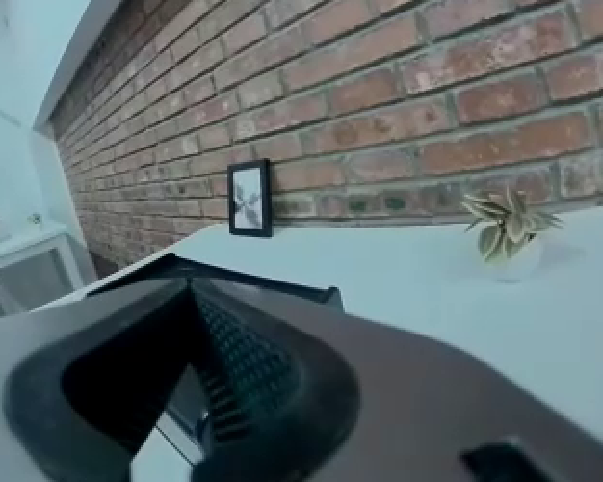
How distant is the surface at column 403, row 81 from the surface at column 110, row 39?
Looks like 92.0 cm.
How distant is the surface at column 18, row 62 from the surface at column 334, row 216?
Looks like 227.5 cm.
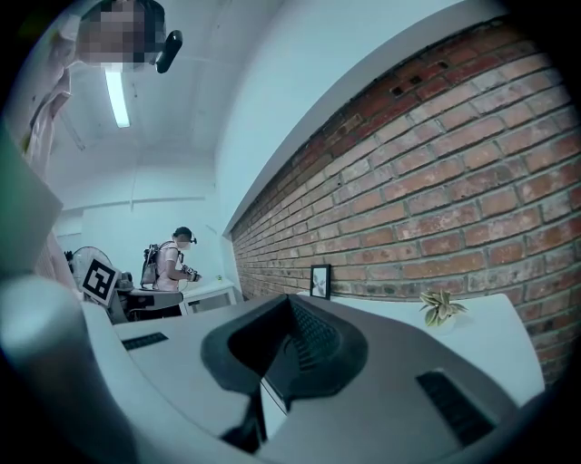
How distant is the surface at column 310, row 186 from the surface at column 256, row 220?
Looks like 68.2 cm.
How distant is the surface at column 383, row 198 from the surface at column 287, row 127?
Looks like 44.7 cm.
